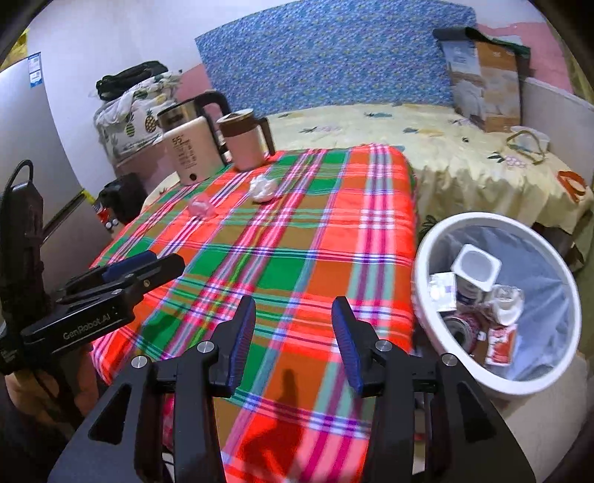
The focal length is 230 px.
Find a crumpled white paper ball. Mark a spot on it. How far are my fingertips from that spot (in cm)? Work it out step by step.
Where the fingertips would meet: pixel (291, 311), depth: about 12.9 cm
Crumpled white paper ball: pixel (263, 188), depth: about 35.5 cm
Ahead = object depth - fingertip depth = 35.5 - 12.9 = 22.6 cm
Right of the fingertips: about -4.4 cm
Down from the fingertips: about -13.1 cm
Distance = sqrt(ahead^2 + right^2 + down^2) = sqrt(22.6^2 + (-4.4)^2 + (-13.1)^2) = 26.5 cm
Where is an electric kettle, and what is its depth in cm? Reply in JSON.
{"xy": [186, 145], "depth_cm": 47.9}
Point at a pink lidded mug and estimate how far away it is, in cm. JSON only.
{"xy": [245, 139], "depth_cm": 45.6}
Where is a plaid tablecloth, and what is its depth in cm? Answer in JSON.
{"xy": [297, 253], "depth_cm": 26.1}
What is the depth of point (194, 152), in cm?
49.9
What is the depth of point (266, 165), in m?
0.492
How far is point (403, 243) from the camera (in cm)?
23.3
